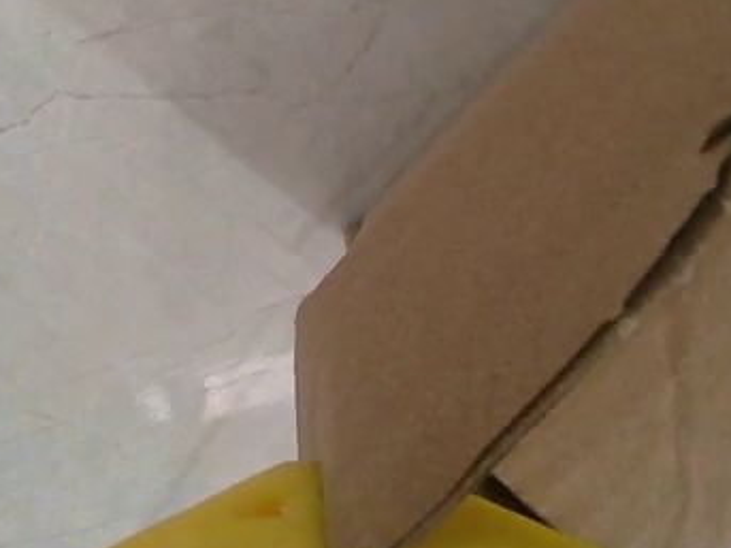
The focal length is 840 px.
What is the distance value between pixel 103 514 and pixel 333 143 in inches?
5.74

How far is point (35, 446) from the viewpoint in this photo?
0.273m

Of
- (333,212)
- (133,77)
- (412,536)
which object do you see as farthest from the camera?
(333,212)

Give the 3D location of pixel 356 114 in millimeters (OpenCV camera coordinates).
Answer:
(-3, -49, 255)

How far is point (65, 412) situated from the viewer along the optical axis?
271 millimetres

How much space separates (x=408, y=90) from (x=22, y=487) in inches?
7.07

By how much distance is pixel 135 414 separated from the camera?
0.274 metres

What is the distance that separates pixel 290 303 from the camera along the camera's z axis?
0.270 m

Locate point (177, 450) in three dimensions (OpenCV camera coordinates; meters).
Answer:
(-0.062, 0.058, 0.281)

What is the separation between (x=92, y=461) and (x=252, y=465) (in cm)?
5.2

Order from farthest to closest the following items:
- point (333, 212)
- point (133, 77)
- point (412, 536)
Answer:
point (333, 212)
point (133, 77)
point (412, 536)

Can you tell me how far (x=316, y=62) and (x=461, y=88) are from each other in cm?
4.6

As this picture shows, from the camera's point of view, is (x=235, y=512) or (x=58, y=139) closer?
(x=235, y=512)

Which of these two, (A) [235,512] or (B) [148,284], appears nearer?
(A) [235,512]

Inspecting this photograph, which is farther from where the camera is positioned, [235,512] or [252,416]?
[252,416]

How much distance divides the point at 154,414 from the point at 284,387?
0.142ft

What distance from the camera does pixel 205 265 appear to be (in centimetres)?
26.2

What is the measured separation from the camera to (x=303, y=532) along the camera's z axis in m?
0.077

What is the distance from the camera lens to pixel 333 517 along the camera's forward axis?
7.7 centimetres

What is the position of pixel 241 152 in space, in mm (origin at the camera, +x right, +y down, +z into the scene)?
(-38, -37, 253)

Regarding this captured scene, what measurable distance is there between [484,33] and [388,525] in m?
0.206

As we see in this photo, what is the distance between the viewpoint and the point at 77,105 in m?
0.242

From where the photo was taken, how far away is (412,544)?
73 millimetres
